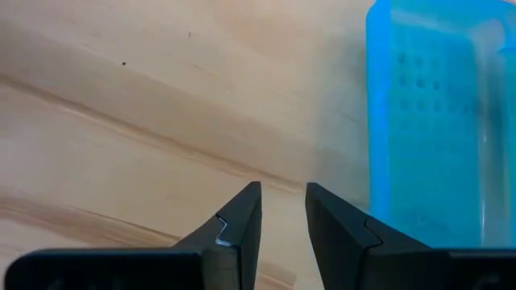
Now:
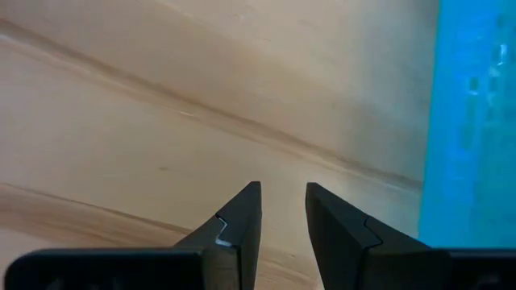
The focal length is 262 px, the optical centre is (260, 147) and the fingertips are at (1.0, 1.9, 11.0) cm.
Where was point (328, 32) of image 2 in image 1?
[292, 99]
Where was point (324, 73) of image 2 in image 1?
[291, 126]
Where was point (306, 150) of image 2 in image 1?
[276, 181]
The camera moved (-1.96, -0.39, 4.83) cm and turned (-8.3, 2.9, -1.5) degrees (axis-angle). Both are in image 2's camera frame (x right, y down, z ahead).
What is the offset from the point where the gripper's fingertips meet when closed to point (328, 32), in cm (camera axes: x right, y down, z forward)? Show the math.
In image 1: (292, 99)
Lens distortion: small
Corrected for the turn = (292, 99) rotated by (8.3, -2.9, 1.5) degrees = (281, 59)
Parallax in x = 281 − 328 = -47 px
Pixels from centre = 281 − 260 = 21 px
Depth = (focal length × move right − pixels from centre × move ahead) / parallax = (262 × (-1.96) − 21 × 4.83) / (-47) = (-513.52 − 101.43) / (-47) = -614.95 / (-47) = 13.1 cm
Right of the camera = (x − centre x) × depth / focal length = (328 − 260) × 13.1 / 262 = 3.4 cm
Down from the camera = (y − centre y) × depth / focal length = (32 − 147) × 13.1 / 262 = -5.8 cm
Offset = (right, down, depth) − fingertips = (3.4, -5.8, 13.1) − (1.0, 1.9, 11.0) = (2.4, -7.7, 2.1) cm
Would closing now pinch that exact spot? no
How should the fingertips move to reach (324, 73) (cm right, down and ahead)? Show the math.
In image 1: (291, 126)
Lens distortion: small
Corrected for the turn = (291, 126) rotated by (8.3, -2.9, 1.5) degrees = (279, 88)
Parallax in x = 279 − 324 = -45 px
Pixels from centre = 279 − 260 = 19 px
Depth = (focal length × move right − pixels from centre × move ahead) / parallax = (262 × (-1.96) − 19 × 4.83) / (-45) = (-513.52 − 91.77) / (-45) = -605.29 / (-45) = 13.5 cm
Right of the camera = (x − centre x) × depth / focal length = (324 − 260) × 13.5 / 262 = 3.3 cm
Down from the camera = (y − centre y) × depth / focal length = (73 − 147) × 13.5 / 262 = -3.8 cm
Offset = (right, down, depth) − fingertips = (3.3, -3.8, 13.5) − (1.0, 1.9, 11.0) = (2.3, -5.7, 2.5) cm
Would closing now pinch that exact spot? no
